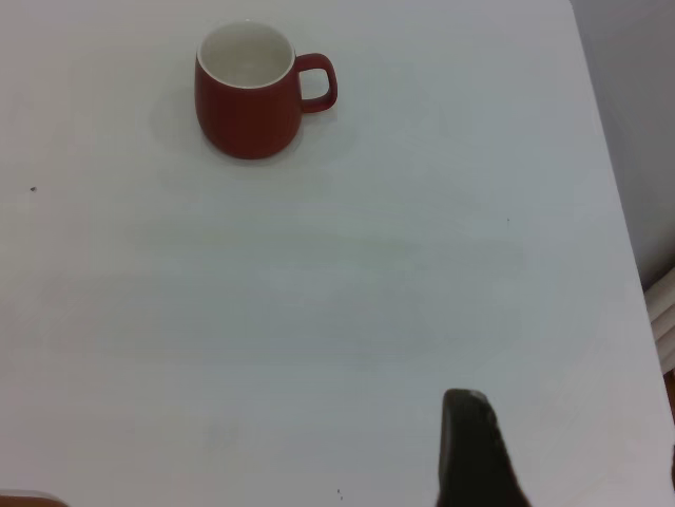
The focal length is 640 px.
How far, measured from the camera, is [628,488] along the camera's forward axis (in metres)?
0.464

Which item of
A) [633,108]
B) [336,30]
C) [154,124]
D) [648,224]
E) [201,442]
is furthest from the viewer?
[648,224]

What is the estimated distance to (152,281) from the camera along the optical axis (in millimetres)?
522

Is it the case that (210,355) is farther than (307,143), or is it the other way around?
(307,143)

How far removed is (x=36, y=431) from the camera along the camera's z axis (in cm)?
45.7

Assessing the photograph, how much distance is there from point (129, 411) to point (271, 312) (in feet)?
0.421

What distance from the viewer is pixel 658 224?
118.2cm

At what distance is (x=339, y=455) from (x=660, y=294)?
3.469 feet

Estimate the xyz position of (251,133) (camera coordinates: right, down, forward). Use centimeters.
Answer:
(-6.9, -10.9, 55.8)

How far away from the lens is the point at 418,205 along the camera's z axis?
0.578m

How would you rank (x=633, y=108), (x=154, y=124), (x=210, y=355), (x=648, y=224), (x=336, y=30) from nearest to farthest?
1. (x=210, y=355)
2. (x=154, y=124)
3. (x=336, y=30)
4. (x=633, y=108)
5. (x=648, y=224)

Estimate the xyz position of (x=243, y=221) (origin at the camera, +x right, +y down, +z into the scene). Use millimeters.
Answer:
(-77, -33, 557)

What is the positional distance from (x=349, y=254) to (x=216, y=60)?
0.211 metres

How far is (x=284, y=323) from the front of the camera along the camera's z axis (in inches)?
20.11

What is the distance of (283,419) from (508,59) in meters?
0.448

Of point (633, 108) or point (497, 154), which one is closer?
point (497, 154)

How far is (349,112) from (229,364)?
0.920 ft

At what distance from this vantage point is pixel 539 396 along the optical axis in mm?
495

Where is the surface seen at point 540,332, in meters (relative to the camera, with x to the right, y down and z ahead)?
(0.169, 0.059, 0.523)

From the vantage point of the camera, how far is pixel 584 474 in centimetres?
46.7

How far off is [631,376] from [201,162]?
15.92 inches

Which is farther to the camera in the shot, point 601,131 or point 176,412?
point 601,131

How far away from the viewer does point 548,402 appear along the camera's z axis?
0.493 m
